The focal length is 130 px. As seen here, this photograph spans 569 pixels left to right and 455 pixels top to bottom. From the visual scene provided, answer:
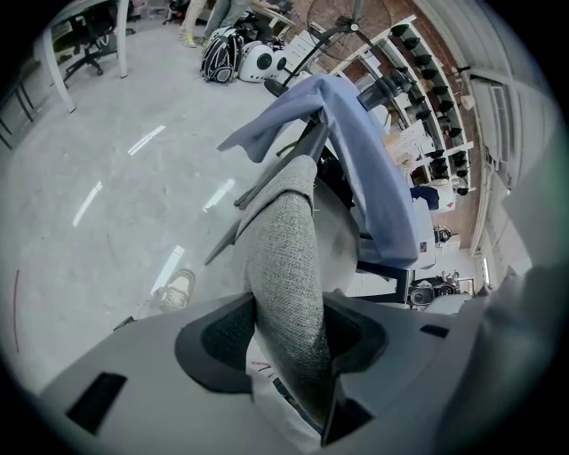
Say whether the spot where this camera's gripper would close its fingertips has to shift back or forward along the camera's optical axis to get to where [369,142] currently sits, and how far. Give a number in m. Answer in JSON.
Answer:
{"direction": "forward", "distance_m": 0.090}

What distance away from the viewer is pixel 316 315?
65 millimetres

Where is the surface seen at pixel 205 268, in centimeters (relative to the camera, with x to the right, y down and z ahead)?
(-36.7, 19.2, 58.4)

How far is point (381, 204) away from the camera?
289 millimetres

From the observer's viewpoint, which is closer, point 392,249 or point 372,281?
point 392,249

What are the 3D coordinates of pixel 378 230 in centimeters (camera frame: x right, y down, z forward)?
(29.5, 0.5, 36.3)

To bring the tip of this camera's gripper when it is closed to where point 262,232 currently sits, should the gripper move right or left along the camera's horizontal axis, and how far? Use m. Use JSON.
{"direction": "left", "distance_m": 0.021}

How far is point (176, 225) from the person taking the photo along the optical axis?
53.9 centimetres

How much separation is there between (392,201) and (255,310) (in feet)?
1.188

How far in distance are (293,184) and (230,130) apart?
3.221ft

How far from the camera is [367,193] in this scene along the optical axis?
0.281 meters

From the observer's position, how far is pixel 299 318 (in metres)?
0.064

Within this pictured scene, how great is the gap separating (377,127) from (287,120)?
15.94 inches

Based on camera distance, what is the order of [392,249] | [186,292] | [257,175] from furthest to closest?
[257,175], [186,292], [392,249]

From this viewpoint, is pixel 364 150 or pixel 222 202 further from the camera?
pixel 222 202

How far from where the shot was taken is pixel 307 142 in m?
0.128

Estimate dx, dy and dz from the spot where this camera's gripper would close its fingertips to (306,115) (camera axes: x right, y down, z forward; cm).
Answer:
(3.0, -23.6, 6.6)

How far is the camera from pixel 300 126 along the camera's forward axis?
3.678ft

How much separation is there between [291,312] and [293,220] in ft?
0.171

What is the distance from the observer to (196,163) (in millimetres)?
616

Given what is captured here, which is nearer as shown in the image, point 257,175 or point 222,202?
point 222,202

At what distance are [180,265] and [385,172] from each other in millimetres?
800

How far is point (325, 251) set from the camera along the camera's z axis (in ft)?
1.283

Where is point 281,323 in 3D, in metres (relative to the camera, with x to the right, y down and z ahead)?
(0.000, 0.054, 0.068)

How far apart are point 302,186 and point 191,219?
66.8cm

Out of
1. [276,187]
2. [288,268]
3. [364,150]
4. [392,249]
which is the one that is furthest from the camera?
[392,249]

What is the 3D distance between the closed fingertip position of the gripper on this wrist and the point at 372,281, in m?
1.871
